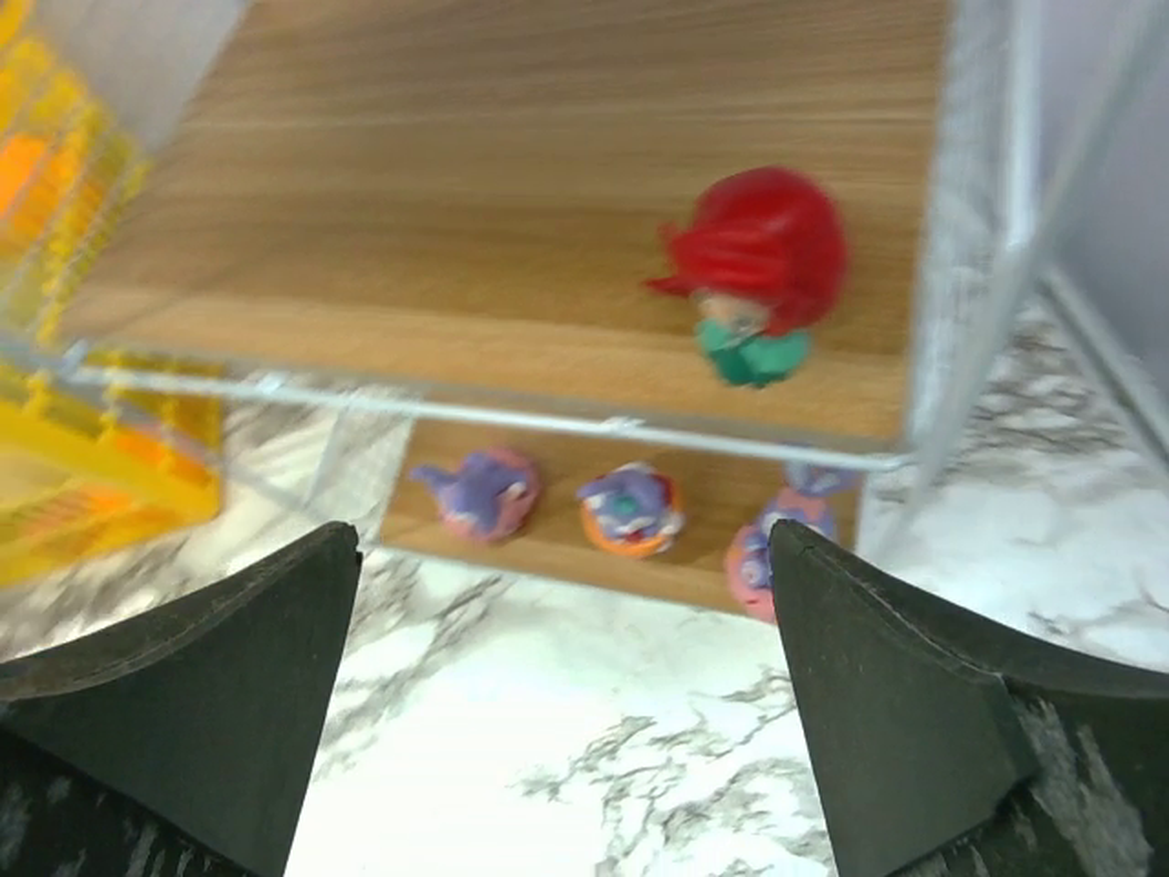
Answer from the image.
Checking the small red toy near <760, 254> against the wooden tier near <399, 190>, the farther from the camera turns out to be the wooden tier.
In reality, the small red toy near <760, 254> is 3.3 centimetres wide.
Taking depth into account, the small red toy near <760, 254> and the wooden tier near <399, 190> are 15.1 centimetres apart.
